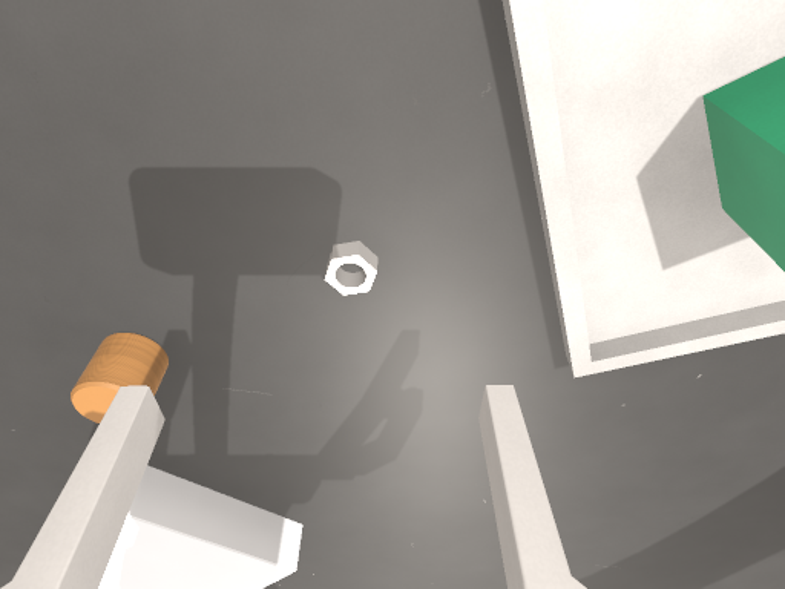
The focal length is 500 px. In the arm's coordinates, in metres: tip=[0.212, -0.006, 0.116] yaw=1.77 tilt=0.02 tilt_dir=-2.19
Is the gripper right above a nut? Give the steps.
Nut: at (347, 278)
Spot straight below the gripper: (340, 254)
Offset right in the image ≈ 0.003 m
Offset up in the image ≈ -0.008 m
Image right, in the arm's axes = (cos(yaw), sin(yaw)) = (cos(1.77), sin(1.77)) = (-0.198, 0.980)
Image up, in the arm's axes = (-sin(yaw), cos(yaw)) = (-0.980, -0.198)
Move = offset right × image right + offset up × image up = 0.003 × (-0.198, 0.980) + (-0.008) × (-0.980, -0.198) = (0.007, 0.005) m
Target = tip + move = (0.212, -0.006) + (0.007, 0.005) = (0.219, -0.001) m
Distance to move = √(0.007² + 0.005²) = 0.009 m
Lined up (within 0.02 m)? 0.009 < 0.02, so yes
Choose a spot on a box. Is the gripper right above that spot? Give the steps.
Box: at (198, 540)
Spot straight below the gripper: (340, 254)
Offset right in the image ≈ -0.080 m
Offset up in the image ≈ -0.161 m
Image right, in the arm's axes = (cos(yaw), sin(yaw)) = (cos(1.77), sin(1.77)) = (-0.198, 0.980)
Image up, in the arm's axes = (-sin(yaw), cos(yaw)) = (-0.980, -0.198)
Move = offset right × image right + offset up × image up = -0.080 × (-0.198, 0.980) + (-0.161) × (-0.980, -0.198) = (0.174, -0.047) m
Target = tip + move = (0.212, -0.006) + (0.174, -0.047) = (0.386, -0.053) m
Distance to move = √(0.174² + (-0.047)²) = 0.180 m
Lined up (within 0.02 m)? 0.180 ≥ 0.02, so no
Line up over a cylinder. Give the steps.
Cylinder: at (117, 370)
Spot straight below the gripper: (340, 254)
Offset right in the image ≈ -0.082 m
Offset up in the image ≈ -0.038 m
Image right, in the arm's axes = (cos(yaw), sin(yaw)) = (cos(1.77), sin(1.77)) = (-0.198, 0.980)
Image up, in the arm's axes = (-sin(yaw), cos(yaw)) = (-0.980, -0.198)
Move = offset right × image right + offset up × image up = -0.082 × (-0.198, 0.980) + (-0.038) × (-0.980, -0.198) = (0.053, -0.073) m
Target = tip + move = (0.212, -0.006) + (0.053, -0.073) = (0.265, -0.079) m
Distance to move = √(0.053² + (-0.073)²) = 0.090 m
Already lined up (within 0.02 m)? 0.090 ≥ 0.02, so no
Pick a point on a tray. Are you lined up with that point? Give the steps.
Tray: at (641, 172)
Spot straight below the gripper: (340, 254)
Offset right in the image ≈ 0.093 m
Offset up in the image ≈ 0.033 m
Image right, in the arm's axes = (cos(yaw), sin(yaw)) = (cos(1.77), sin(1.77)) = (-0.198, 0.980)
Image up, in the arm's axes = (-sin(yaw), cos(yaw)) = (-0.980, -0.198)
Move = offset right × image right + offset up × image up = 0.093 × (-0.198, 0.980) + 0.033 × (-0.980, -0.198) = (-0.051, 0.085) m
Target = tip + move = (0.212, -0.006) + (-0.051, 0.085) = (0.161, 0.079) m
Distance to move = √((-0.051)² + 0.085²) = 0.099 m
Lined up (within 0.02 m)? 0.099 ≥ 0.02, so no
